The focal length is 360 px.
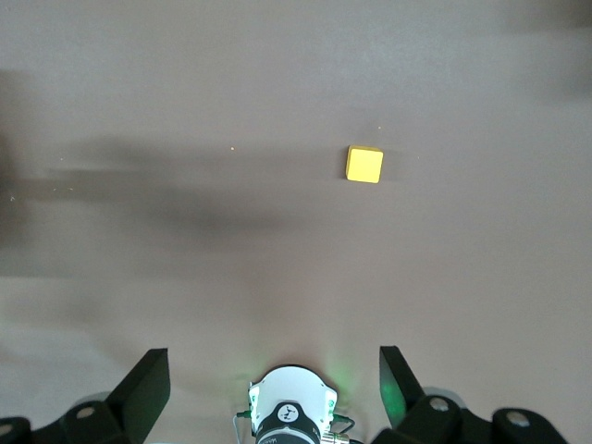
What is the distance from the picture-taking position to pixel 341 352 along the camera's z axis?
73.8 cm

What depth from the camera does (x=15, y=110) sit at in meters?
0.614

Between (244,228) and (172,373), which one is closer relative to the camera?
(244,228)

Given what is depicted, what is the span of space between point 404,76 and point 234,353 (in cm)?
62.3

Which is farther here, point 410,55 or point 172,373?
point 172,373

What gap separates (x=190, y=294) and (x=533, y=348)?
0.692 meters

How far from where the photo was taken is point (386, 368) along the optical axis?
0.142 meters

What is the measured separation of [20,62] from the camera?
1.928 feet

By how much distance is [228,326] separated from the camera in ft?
2.413

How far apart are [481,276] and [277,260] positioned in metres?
0.382

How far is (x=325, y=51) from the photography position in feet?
1.818

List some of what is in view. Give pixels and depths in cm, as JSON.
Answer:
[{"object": "yellow block", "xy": [363, 165], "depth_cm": 56.0}]

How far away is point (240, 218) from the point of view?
0.655 m

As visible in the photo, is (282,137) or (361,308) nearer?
(282,137)

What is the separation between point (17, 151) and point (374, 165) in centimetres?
63.2

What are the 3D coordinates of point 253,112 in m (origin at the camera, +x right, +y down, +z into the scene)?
(-0.073, -0.184, 0.592)

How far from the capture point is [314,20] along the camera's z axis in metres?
0.541

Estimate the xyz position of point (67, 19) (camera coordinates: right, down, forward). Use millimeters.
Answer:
(-365, -323, 563)
